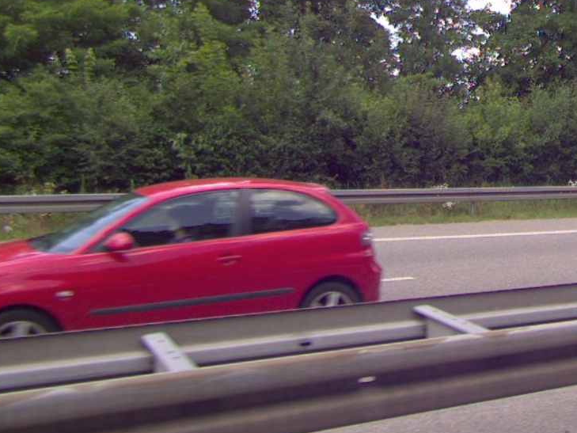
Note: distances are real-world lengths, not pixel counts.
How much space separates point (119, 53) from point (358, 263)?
26.4 metres

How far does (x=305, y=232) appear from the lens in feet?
22.4

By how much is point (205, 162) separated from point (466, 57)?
28.1m

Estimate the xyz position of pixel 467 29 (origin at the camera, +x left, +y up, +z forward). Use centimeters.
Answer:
(-980, 988, 4157)

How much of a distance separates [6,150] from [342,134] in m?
7.60

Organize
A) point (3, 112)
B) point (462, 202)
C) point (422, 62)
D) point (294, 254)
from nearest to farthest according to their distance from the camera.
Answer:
point (294, 254) < point (462, 202) < point (3, 112) < point (422, 62)

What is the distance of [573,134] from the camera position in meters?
21.3

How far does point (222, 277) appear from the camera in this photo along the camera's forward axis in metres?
6.76

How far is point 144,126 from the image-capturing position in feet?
58.4

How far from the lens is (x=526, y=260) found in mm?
11318

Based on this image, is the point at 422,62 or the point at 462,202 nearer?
the point at 462,202

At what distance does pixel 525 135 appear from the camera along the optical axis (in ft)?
68.4

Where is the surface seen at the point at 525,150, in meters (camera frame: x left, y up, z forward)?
(-6.45, 1.68, 20.57)

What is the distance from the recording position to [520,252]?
40.3ft

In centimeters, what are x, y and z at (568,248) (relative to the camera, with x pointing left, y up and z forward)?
(-468, -55, 1258)

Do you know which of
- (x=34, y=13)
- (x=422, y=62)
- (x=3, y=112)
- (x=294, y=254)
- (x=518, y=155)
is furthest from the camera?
(x=422, y=62)

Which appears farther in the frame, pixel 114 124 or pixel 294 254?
pixel 114 124

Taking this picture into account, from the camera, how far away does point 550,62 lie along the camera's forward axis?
42069 millimetres

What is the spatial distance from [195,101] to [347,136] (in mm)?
4183

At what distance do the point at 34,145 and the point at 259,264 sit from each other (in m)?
11.6

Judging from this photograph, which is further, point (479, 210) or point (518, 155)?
point (518, 155)

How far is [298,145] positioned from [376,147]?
2.05 metres

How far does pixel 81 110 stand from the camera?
1815cm
